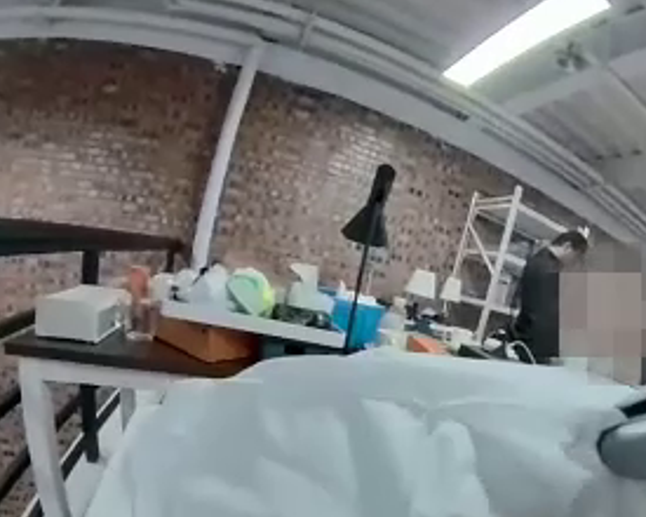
For pixel (604, 450) versus pixel (555, 106), closer to the camera is pixel (604, 450).
The depth at pixel (602, 85) is 231cm.
Relative to the camera, pixel (586, 92) sits at a depth of 249cm.
From where the picture was taken, pixel (198, 196) is about 284cm away.
Pixel (285, 196) appears at a camera distance of 295cm.
